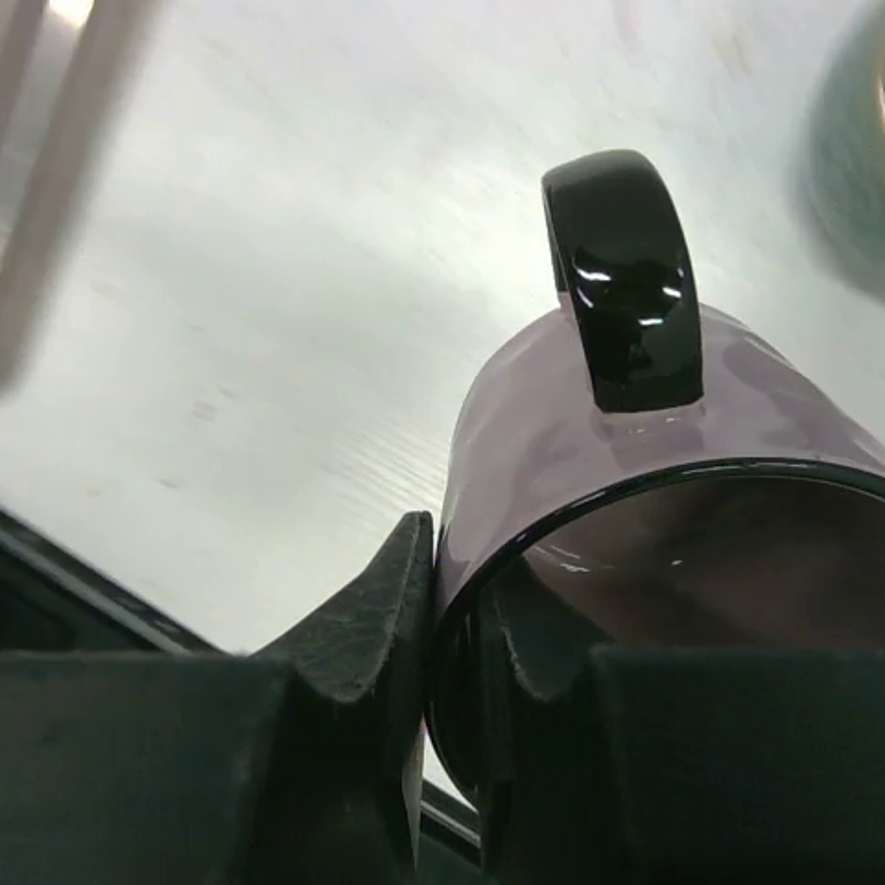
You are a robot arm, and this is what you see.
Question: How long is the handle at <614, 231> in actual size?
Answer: around 37 mm

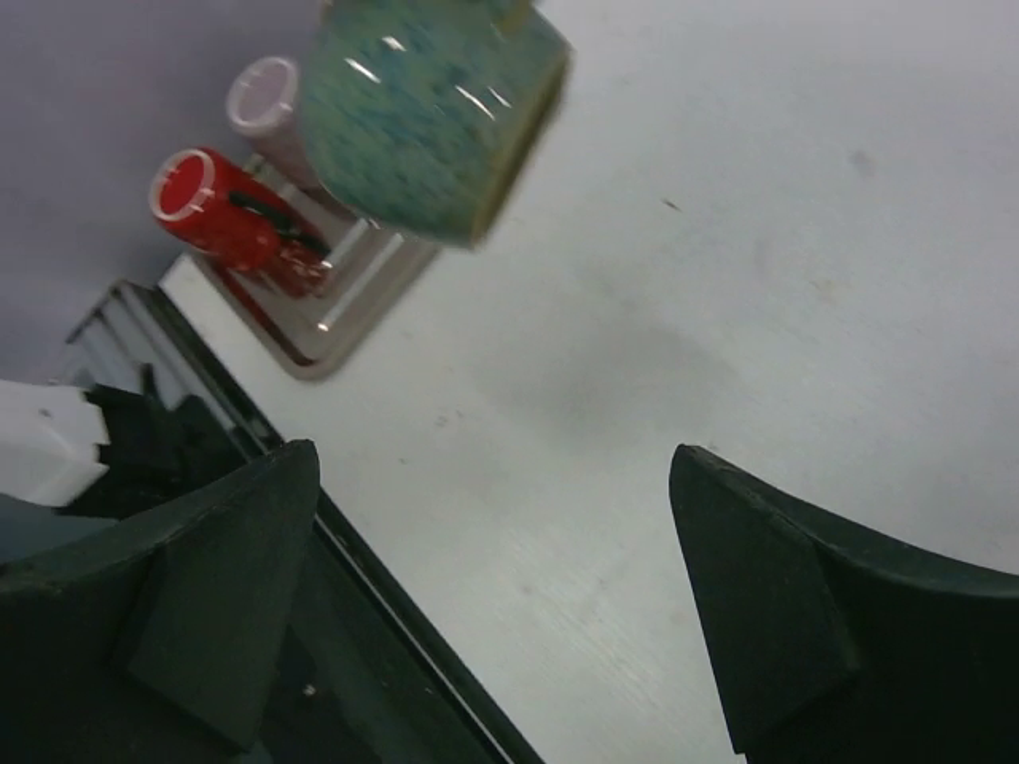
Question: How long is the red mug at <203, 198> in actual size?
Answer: around 176 mm

